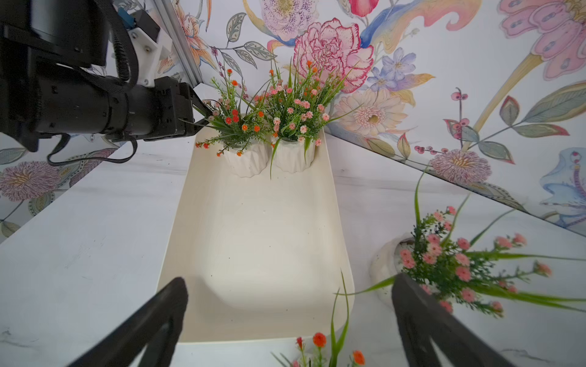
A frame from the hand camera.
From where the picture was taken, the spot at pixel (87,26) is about 152 mm away.
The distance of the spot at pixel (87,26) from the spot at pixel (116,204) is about 376 mm.
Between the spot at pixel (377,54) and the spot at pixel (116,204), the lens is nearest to the spot at pixel (377,54).
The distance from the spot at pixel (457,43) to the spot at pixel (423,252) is 254 mm.
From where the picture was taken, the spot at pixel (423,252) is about 205 mm away.
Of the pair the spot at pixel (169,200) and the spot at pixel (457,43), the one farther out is the spot at pixel (169,200).
